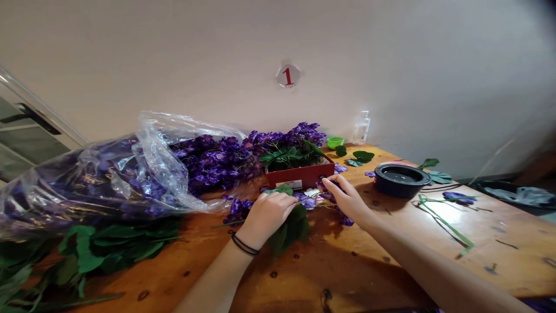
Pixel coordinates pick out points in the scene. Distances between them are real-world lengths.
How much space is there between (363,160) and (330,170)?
0.876 feet

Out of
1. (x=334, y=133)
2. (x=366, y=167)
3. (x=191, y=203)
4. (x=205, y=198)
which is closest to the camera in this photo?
(x=191, y=203)

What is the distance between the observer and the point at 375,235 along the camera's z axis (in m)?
0.22

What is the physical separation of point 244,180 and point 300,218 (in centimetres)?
28.5

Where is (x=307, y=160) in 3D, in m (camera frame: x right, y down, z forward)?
(0.112, 0.017, 0.505)

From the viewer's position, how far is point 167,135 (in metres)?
0.49

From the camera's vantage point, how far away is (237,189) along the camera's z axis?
0.48 m

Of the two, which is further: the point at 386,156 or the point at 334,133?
the point at 334,133

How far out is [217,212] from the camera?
1.292 ft

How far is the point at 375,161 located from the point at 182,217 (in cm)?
73.3

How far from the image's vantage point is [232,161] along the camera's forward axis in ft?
1.99

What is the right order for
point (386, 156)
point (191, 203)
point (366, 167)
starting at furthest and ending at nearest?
point (386, 156) > point (366, 167) > point (191, 203)

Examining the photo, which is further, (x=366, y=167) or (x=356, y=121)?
(x=356, y=121)

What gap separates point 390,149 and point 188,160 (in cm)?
111.3

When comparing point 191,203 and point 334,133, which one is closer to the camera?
point 191,203

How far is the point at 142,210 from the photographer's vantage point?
33.3 cm

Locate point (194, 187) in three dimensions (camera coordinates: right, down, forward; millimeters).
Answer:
(-259, 126, 424)

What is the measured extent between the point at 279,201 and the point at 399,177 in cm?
36.8

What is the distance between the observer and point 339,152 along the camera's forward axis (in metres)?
0.65

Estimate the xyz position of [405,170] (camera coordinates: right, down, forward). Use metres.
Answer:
(0.361, 0.050, 0.384)

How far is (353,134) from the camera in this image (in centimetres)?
72.6

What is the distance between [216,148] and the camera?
60.2 centimetres

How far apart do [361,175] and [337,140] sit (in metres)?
0.28
